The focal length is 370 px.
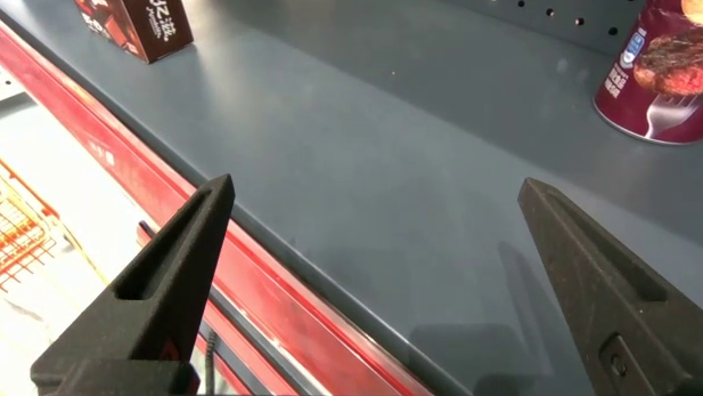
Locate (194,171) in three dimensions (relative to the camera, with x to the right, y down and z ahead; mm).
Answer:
(-100, -17, 235)

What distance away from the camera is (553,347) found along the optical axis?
16.4 cm

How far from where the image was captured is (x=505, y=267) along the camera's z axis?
189 millimetres

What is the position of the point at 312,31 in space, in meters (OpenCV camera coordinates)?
(-0.035, -0.148, 0.329)

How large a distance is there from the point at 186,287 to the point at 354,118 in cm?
19.5

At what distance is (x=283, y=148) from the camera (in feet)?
0.797

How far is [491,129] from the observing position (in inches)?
9.84

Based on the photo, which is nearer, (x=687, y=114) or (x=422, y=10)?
(x=687, y=114)

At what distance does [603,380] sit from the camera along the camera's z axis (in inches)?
3.19

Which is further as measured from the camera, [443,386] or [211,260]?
[443,386]

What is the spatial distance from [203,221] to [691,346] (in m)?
0.105

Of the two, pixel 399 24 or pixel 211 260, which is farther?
pixel 399 24

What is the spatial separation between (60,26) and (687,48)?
1.625 feet

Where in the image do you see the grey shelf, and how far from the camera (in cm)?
[389,120], 25.7 cm

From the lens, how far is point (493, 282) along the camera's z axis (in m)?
0.183

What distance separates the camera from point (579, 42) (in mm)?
328

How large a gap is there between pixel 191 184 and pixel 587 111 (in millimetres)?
278

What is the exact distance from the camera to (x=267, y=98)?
27.3 centimetres
